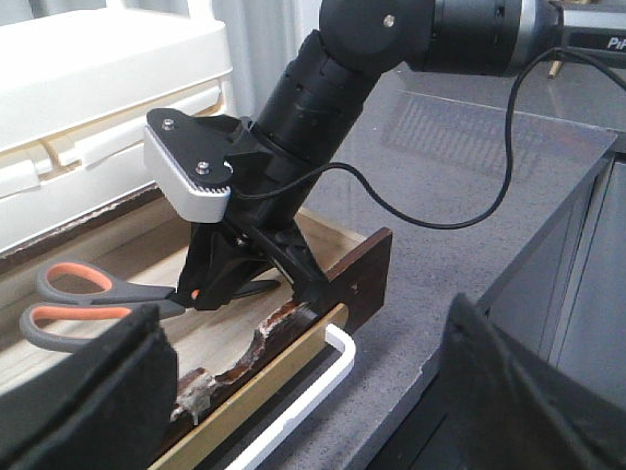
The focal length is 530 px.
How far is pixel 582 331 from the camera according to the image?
1.196 m

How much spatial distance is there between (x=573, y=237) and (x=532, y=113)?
0.258 metres

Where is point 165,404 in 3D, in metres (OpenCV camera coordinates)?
(-0.030, 0.034, 0.109)

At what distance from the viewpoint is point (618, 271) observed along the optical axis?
1.068m

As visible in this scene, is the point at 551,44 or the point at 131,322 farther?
the point at 551,44

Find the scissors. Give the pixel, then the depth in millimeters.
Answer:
(75, 301), 390 millimeters

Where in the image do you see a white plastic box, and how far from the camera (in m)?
(71, 82), 0.353 m

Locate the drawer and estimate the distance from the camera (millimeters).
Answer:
(235, 345), 402 millimeters

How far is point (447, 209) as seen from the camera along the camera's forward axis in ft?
2.473

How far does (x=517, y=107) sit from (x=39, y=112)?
0.927 metres

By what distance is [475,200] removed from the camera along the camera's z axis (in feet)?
2.521

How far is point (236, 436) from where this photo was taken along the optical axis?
1.105 feet

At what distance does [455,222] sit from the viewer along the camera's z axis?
0.725 m

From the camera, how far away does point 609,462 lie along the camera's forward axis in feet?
0.217

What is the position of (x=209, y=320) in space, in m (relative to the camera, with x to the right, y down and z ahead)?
(-0.082, 0.067, 0.423)

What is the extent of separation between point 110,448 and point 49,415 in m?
0.020

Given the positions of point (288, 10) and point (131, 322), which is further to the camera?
point (288, 10)

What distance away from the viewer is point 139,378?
0.094 metres

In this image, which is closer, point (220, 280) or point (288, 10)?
point (220, 280)

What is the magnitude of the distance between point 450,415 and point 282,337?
0.773 feet
